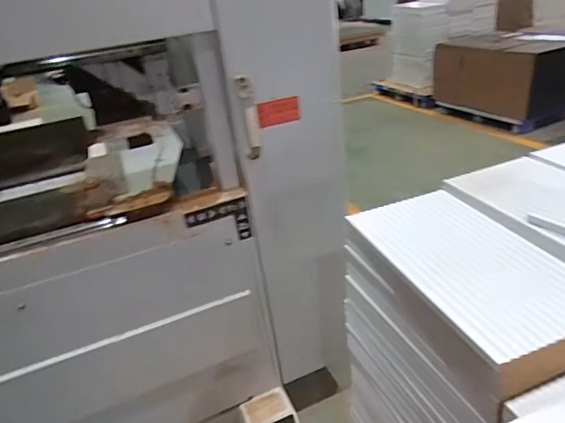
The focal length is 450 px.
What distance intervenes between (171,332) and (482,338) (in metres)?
0.840

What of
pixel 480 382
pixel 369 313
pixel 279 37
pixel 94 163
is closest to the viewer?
pixel 480 382

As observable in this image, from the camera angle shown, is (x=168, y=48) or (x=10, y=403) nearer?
(x=10, y=403)

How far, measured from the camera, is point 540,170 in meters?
0.962

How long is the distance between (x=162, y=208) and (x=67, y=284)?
0.909 ft

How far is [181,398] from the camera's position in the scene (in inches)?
51.14

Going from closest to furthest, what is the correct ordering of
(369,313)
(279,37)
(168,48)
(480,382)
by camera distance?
(480,382), (369,313), (279,37), (168,48)

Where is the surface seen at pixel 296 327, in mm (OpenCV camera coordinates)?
(43, 354, 1359)

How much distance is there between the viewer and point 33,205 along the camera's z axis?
108.3 cm

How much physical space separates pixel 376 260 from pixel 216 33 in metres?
0.600

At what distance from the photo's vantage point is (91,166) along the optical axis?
132.0 centimetres

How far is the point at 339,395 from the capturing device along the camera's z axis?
5.250 ft

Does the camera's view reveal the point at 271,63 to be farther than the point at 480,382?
Yes

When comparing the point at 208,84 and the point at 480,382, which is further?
the point at 208,84

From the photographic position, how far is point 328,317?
1.391 meters

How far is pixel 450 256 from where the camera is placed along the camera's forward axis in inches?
30.48

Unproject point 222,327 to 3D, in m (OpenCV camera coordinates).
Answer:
(-0.169, 0.325, 1.251)

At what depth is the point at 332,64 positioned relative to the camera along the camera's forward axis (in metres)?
1.099

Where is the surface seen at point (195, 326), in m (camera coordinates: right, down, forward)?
(-0.236, 0.315, 1.221)

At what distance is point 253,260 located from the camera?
1.202 metres

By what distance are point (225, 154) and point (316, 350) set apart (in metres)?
0.717

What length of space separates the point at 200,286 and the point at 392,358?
1.774ft

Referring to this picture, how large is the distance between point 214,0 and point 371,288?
669 mm
